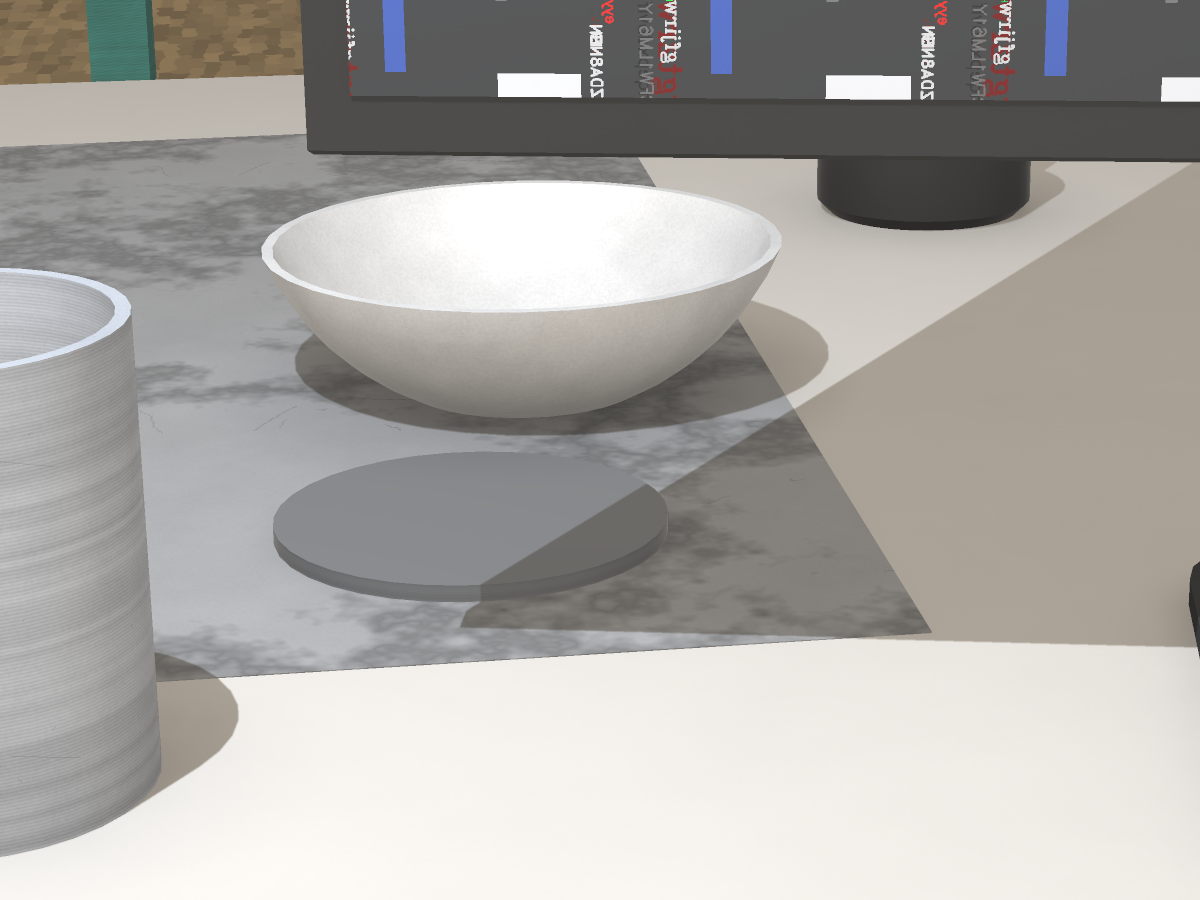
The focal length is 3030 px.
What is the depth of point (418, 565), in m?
0.69
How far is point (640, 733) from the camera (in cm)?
61.0
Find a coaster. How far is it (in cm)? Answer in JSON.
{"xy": [470, 526], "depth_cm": 71.5}
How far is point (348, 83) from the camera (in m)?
0.58
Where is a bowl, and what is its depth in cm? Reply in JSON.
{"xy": [522, 270], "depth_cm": 88.3}
